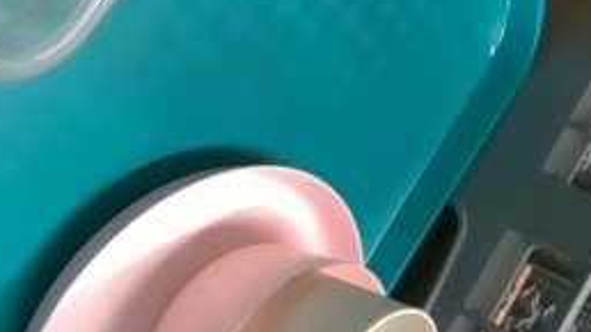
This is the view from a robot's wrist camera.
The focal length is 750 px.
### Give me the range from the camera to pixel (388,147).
15.5 inches

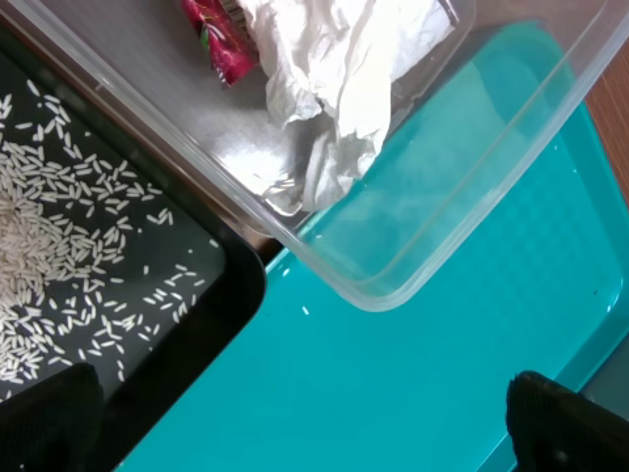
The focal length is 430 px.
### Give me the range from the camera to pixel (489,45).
10.3 inches

